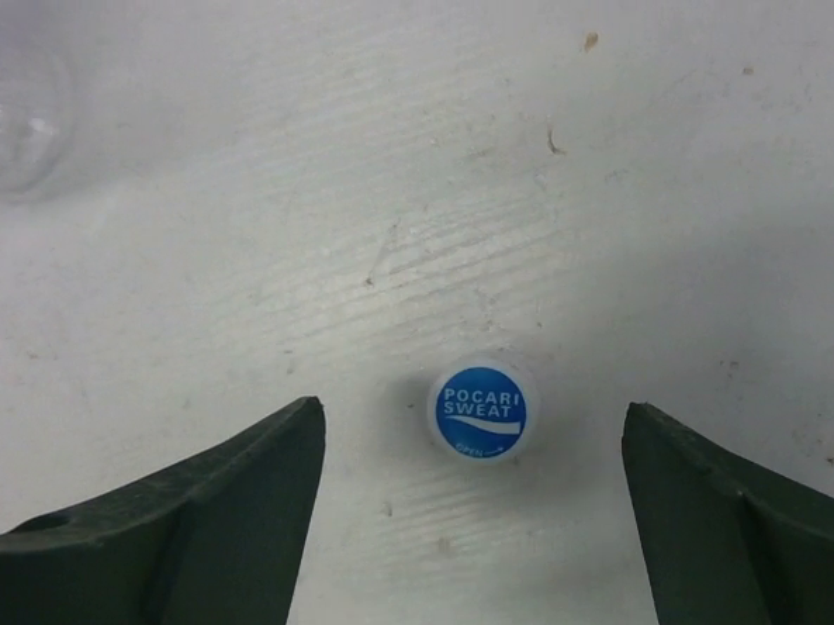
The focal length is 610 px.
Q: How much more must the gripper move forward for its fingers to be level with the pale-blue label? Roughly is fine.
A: 1 cm
